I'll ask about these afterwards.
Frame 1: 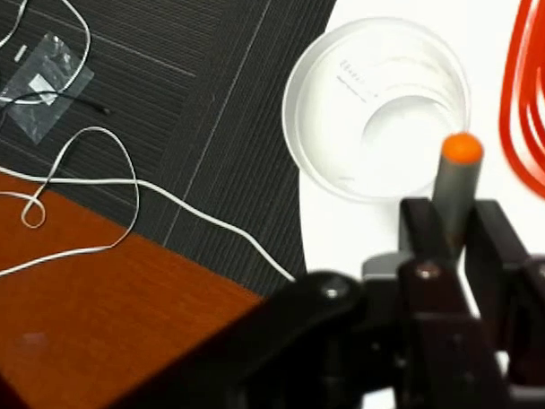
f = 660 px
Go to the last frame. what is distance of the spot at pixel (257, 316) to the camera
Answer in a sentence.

The spot at pixel (257, 316) appears at a camera distance of 11.3 cm.

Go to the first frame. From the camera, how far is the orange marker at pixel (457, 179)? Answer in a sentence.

Seen from the camera, the orange marker at pixel (457, 179) lies at a depth of 15.3 cm.

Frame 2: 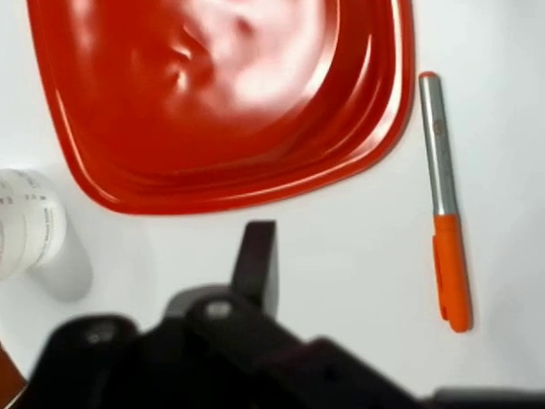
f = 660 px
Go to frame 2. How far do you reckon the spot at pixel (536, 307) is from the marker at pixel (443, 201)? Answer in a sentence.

As the crow flies, the spot at pixel (536, 307) to the marker at pixel (443, 201) is 7.2 cm.

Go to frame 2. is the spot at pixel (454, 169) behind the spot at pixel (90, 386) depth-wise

Yes.

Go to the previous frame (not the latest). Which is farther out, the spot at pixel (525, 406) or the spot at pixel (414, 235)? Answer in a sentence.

For the spot at pixel (525, 406) versus the spot at pixel (414, 235), the deeper object is the spot at pixel (414, 235).

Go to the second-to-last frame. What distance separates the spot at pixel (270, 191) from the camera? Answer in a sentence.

Looking through the camera, the spot at pixel (270, 191) is about 123.1 cm away.

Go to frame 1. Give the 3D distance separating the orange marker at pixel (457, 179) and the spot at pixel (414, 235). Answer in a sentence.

The segment joining the orange marker at pixel (457, 179) and the spot at pixel (414, 235) has a length of 1.9 cm.

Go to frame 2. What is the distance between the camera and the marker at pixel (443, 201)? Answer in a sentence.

The distance from the camera to the marker at pixel (443, 201) is 33.9 cm.

